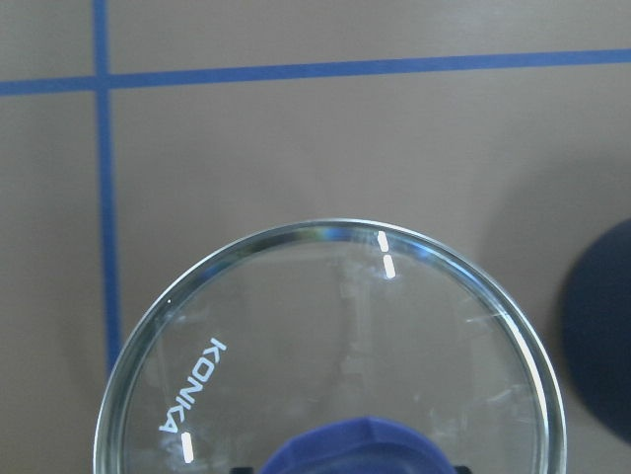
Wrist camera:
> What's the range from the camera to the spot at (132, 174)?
Approximately 12.0 inches
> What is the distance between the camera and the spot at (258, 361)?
Approximately 8.9 inches
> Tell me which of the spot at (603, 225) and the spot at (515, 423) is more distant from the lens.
The spot at (603, 225)
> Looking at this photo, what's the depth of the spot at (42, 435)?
Approximately 11.4 inches
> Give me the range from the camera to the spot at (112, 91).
Approximately 12.2 inches
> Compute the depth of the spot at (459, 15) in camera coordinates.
Approximately 12.6 inches
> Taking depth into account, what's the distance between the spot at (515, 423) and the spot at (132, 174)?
Approximately 10.5 inches
